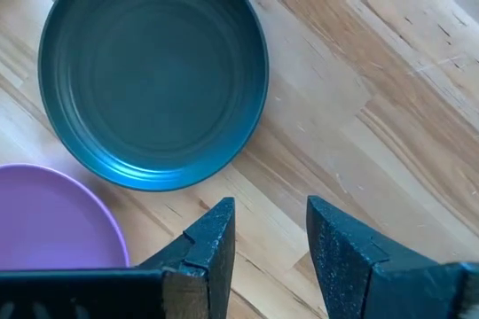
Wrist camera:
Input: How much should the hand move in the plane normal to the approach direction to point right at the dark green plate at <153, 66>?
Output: Move 9.3 centimetres left and 4.5 centimetres up.
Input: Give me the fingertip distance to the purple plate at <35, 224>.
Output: My estimate: 29.1 centimetres.
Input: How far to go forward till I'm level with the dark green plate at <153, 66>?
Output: Close to 17.7 centimetres.
